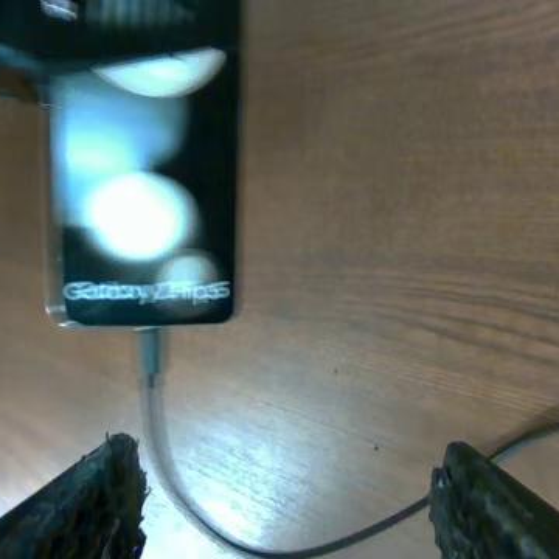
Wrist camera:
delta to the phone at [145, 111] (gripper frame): 56 mm to the left; 50 mm up; 124 mm forward.
